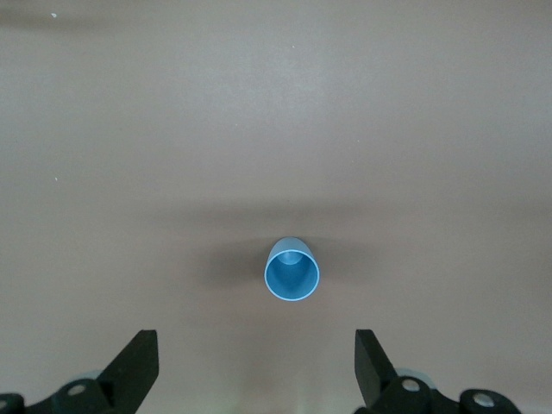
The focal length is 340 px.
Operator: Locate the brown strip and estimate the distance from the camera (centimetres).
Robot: No brown strip in view, so I can't say.
Operator: Is the point at (388,389) further away from the camera than the blue cup? (Y/N)
Robot: N
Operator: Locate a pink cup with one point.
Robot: The camera can't see the pink cup from here.
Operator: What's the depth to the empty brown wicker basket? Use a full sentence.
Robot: I don't see any empty brown wicker basket in this image.
